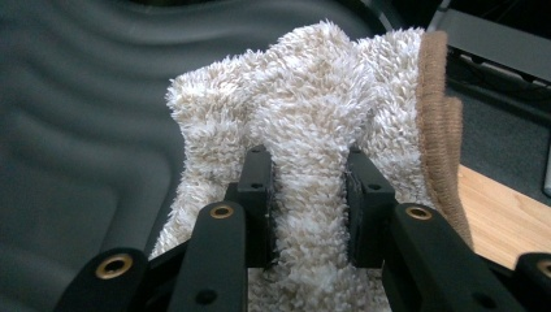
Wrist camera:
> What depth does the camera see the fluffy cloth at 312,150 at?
0.10 m or so.
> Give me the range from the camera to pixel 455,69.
Close to 1.67 m.
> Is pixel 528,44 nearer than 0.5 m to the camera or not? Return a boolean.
false
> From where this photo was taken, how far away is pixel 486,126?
Depth: 1.37 m.
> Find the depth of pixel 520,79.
That's 1.64 m.
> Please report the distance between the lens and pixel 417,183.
Approximately 0.10 m.
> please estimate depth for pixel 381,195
The depth is 0.08 m.
